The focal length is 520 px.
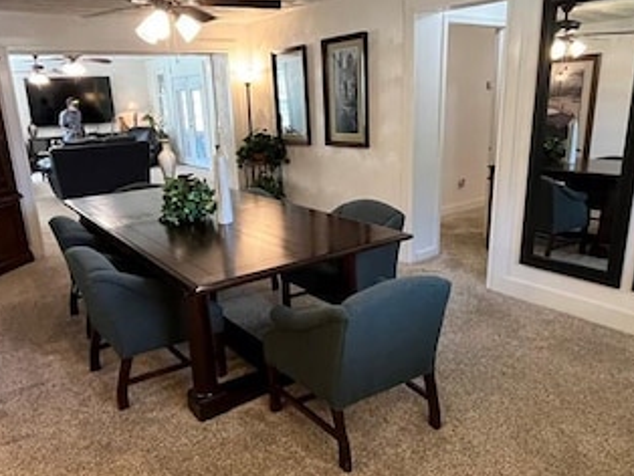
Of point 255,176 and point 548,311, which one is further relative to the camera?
point 255,176

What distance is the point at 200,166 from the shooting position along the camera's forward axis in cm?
1088

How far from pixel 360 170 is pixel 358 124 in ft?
1.45

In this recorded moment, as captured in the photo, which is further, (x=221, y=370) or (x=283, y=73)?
(x=283, y=73)

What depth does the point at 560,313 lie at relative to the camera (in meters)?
3.55

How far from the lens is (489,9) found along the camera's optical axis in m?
5.13

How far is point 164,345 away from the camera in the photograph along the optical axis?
8.32 ft

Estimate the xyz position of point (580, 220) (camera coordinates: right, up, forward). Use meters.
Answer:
(1.78, 0.11, 3.54)

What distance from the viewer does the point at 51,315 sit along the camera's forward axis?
12.1ft

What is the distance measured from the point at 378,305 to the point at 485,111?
200 inches

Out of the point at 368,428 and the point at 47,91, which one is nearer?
the point at 368,428

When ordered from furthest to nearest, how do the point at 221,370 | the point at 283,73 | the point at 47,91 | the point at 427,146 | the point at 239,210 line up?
1. the point at 47,91
2. the point at 283,73
3. the point at 427,146
4. the point at 239,210
5. the point at 221,370

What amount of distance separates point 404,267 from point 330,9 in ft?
8.22

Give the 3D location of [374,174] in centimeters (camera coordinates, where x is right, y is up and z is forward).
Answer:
(54, 59, 491)

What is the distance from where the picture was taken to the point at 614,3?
10.1ft

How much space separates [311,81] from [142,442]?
398cm

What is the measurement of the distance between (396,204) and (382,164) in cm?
41

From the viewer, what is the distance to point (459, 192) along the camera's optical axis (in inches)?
253

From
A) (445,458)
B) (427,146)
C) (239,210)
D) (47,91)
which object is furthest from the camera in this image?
(47,91)

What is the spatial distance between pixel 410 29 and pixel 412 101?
558 millimetres

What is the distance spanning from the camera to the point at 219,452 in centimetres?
221

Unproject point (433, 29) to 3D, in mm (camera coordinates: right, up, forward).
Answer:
(937, 1683, 4273)

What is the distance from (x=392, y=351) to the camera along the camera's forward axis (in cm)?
206
